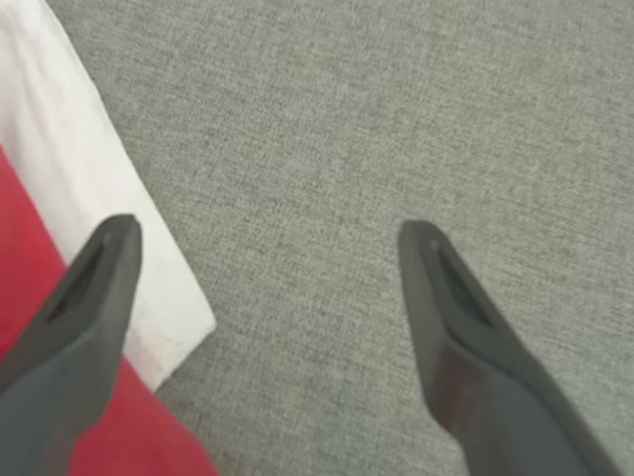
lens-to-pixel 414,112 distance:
17.1 centimetres
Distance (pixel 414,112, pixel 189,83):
5.9 centimetres
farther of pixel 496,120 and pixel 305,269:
pixel 496,120
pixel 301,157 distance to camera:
16.1 centimetres
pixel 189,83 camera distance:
16.4 centimetres
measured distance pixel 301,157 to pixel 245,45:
3.6 centimetres
